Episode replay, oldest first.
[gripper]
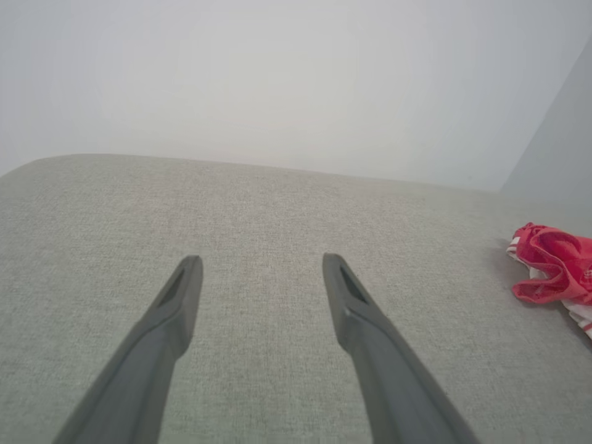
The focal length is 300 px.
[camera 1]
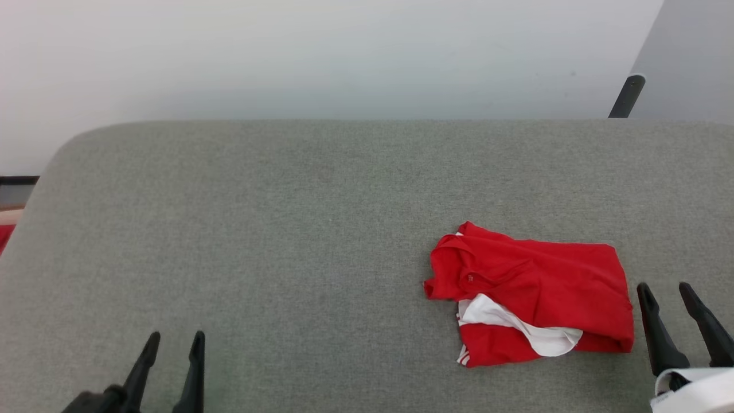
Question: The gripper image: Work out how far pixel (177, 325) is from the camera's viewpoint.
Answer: 7.7 cm

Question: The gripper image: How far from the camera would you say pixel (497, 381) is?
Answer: 22.8 cm

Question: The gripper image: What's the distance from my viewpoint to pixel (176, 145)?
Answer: 62.5 cm

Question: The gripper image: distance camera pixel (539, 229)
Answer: 31.3 cm

